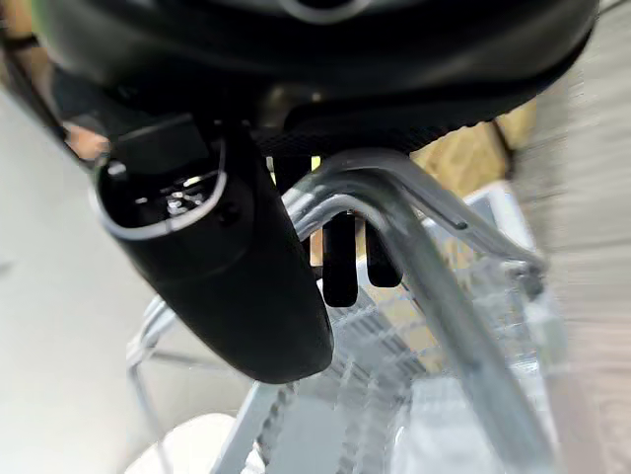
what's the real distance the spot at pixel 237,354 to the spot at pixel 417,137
My estimate is 7.2 cm.
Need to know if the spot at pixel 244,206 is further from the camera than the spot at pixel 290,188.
No.
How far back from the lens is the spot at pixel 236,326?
About 6.8 cm.
